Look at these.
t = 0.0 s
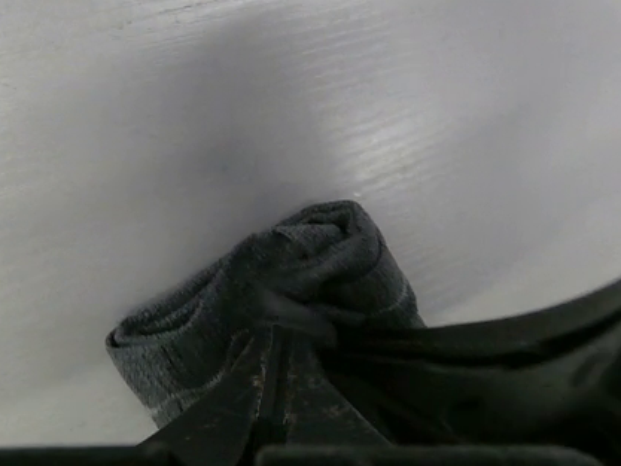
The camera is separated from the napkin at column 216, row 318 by 15.6 centimeters.
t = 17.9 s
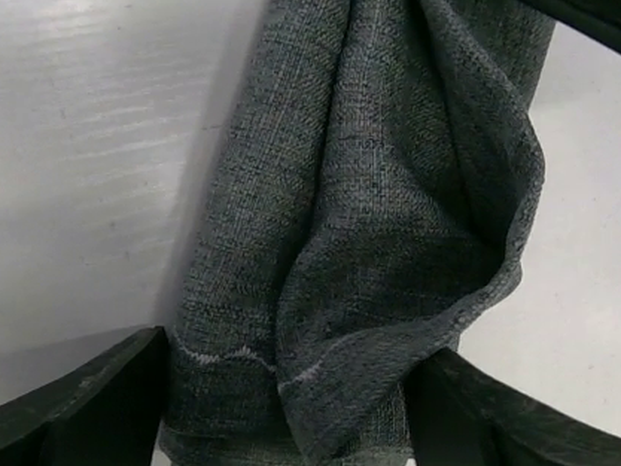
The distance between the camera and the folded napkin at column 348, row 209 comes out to 15.1 centimeters.
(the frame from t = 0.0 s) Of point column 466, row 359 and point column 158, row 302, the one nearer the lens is point column 466, row 359.
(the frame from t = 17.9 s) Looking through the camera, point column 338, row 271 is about 15.5 centimeters away.
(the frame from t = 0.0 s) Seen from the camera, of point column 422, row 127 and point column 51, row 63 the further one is point column 422, row 127.
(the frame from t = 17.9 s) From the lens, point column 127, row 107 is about 13.7 centimeters away.
